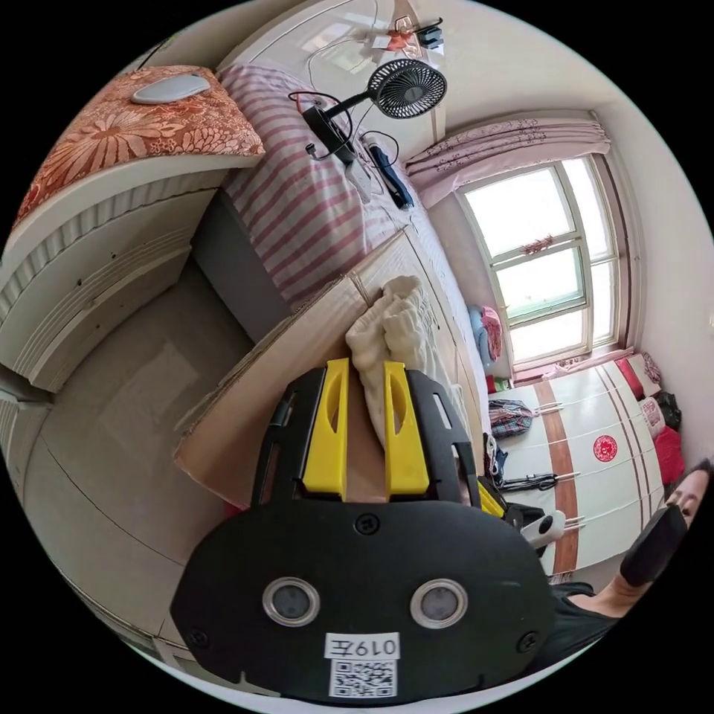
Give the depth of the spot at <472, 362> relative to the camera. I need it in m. 1.893 m
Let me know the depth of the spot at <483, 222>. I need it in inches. 103.2 in
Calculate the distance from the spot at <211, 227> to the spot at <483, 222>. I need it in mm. 3735 mm
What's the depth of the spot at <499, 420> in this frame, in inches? 115.6 in
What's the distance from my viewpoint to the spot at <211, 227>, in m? 0.598 m
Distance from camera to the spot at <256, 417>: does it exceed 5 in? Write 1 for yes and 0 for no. 1
